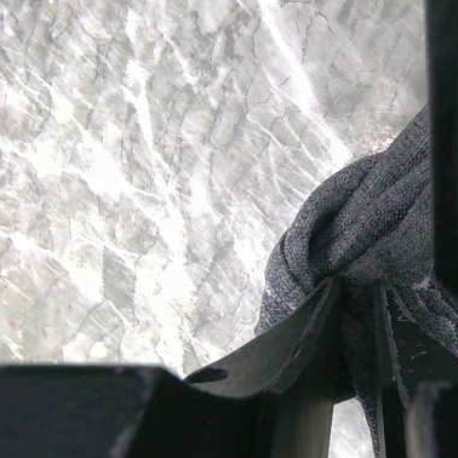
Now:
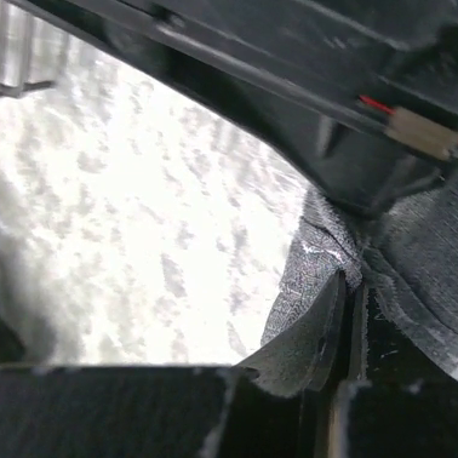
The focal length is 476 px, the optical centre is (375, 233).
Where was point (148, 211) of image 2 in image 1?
[95, 200]
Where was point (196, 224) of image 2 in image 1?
[163, 226]
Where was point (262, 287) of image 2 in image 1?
[240, 309]
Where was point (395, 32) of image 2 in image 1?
moved
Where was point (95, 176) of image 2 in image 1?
[18, 143]
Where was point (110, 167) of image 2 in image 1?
[46, 137]
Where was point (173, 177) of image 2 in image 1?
[140, 165]
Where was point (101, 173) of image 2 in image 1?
[28, 142]
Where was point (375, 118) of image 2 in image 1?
moved
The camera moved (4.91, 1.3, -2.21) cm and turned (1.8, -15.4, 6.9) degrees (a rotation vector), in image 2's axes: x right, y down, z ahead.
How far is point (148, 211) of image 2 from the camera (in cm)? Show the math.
Match in image 1: (95, 200)
Lens distortion: small
With the camera's turn undone = (95, 200) rotated by (-1.8, 15.4, -6.9) degrees = (246, 241)
Disparity in x = 246 - 148 = 98 px
Pixels from centre = 246 - 375 = -129 px
Depth = (focal length · move right - pixels from centre · move ahead) / disparity = (476 · 4.91 - (-129) · (-2.21)) / 98 = (2337.16 - 285.09) / 98 = 2052.07 / 98 = 20.9 cm
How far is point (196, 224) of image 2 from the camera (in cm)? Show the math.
Match in image 1: (163, 226)
Lens distortion: small
With the camera's turn undone = (163, 226) rotated by (-1.8, 15.4, -6.9) degrees = (304, 257)
Disparity in x = 304 - 196 = 108 px
Pixels from centre = 304 - 375 = -71 px
Depth = (focal length · move right - pixels from centre · move ahead) / disparity = (476 · 4.91 - (-71) · (-2.21)) / 108 = (2337.16 - 156.91) / 108 = 2180.25 / 108 = 20.2 cm
